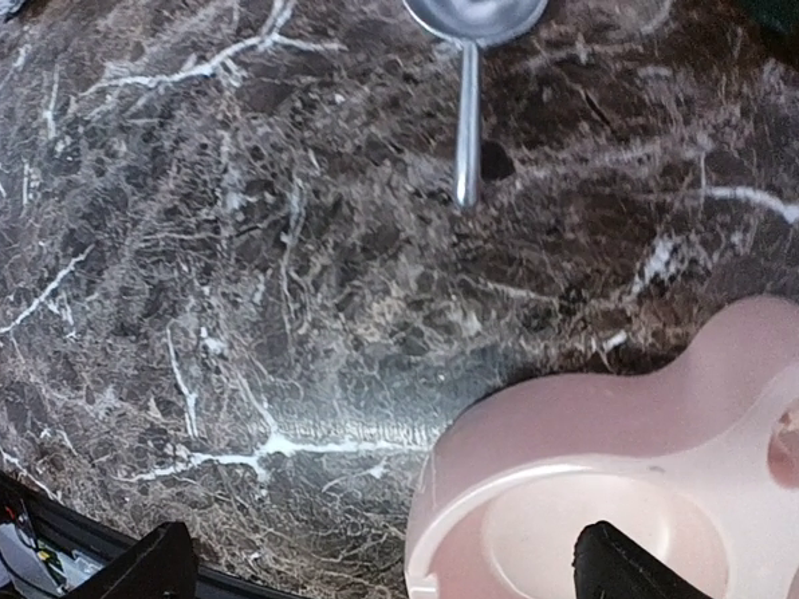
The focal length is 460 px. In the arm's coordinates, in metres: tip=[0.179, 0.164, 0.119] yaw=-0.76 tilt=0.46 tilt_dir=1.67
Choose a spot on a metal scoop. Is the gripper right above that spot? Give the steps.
Metal scoop: at (477, 26)
Going straight down, the gripper lands at: (469, 413)
Offset right in the image ≈ 0.007 m
Offset up in the image ≈ 0.154 m
Image right, in the arm's axes = (cos(yaw), sin(yaw)) = (cos(-0.76), sin(-0.76)) = (0.725, -0.689)
Image up, in the arm's axes = (-sin(yaw), cos(yaw)) = (0.689, 0.725)
Move = offset right * image right + offset up * image up = 0.007 * (0.725, -0.689) + 0.154 * (0.689, 0.725) = (0.111, 0.107) m
New position = tip + move = (0.179, 0.164) + (0.111, 0.107) = (0.290, 0.271) m
Length of the move = sqrt(0.111^2 + 0.107^2) = 0.154 m
Lined up (within 0.02 m)? 0.154 >= 0.02, so no
